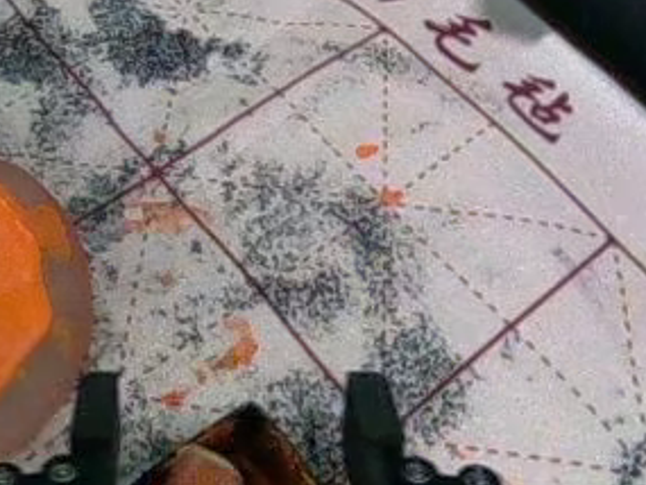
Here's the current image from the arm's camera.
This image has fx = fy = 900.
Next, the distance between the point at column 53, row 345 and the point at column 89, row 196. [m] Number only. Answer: 0.056
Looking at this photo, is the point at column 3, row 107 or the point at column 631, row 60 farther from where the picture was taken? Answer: point at column 631, row 60
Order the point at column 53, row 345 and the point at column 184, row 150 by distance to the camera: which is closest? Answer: point at column 53, row 345
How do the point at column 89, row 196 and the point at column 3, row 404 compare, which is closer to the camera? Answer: point at column 3, row 404
